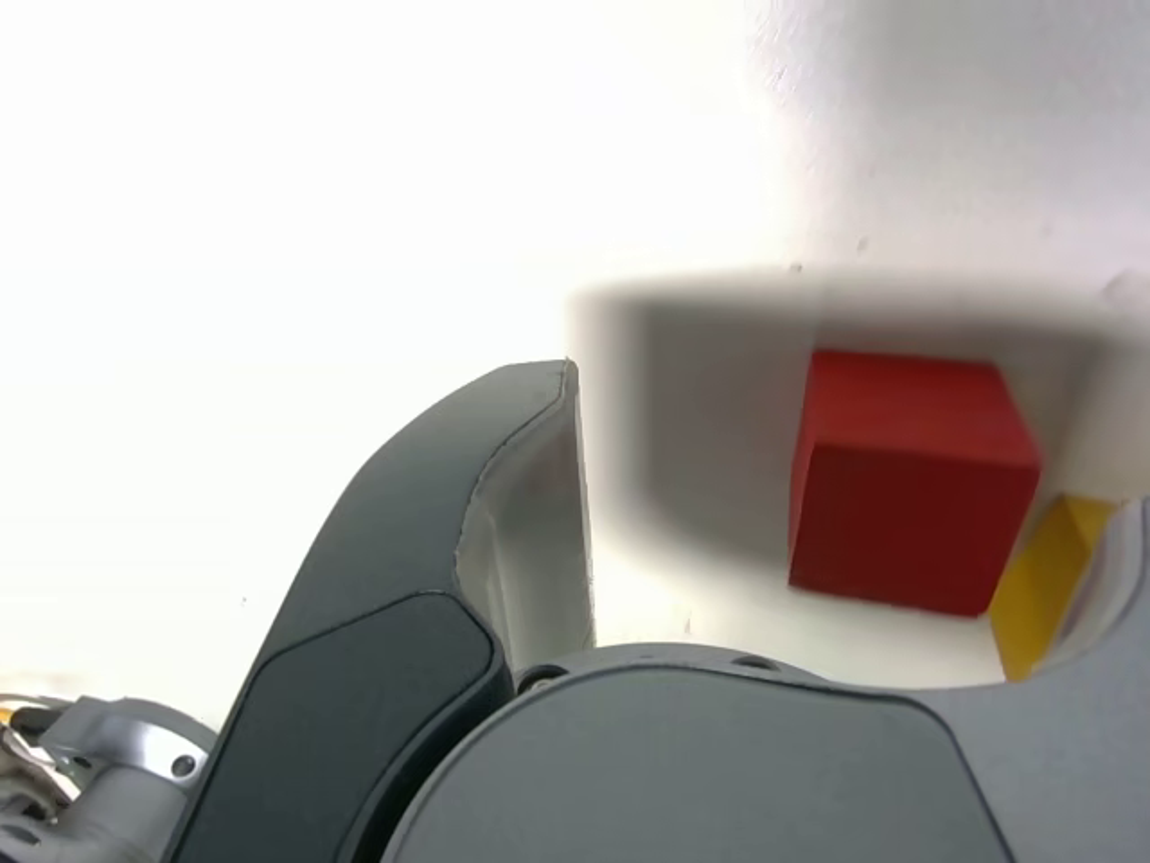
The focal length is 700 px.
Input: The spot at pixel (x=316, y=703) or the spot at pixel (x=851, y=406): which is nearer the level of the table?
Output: the spot at pixel (x=851, y=406)
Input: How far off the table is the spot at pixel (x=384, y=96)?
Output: 0 mm
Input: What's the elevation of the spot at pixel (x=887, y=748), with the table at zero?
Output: 122 mm
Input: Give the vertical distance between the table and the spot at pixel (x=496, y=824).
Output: 134 mm
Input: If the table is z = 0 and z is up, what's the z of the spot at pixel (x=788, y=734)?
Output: 123 mm
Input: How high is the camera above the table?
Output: 158 mm
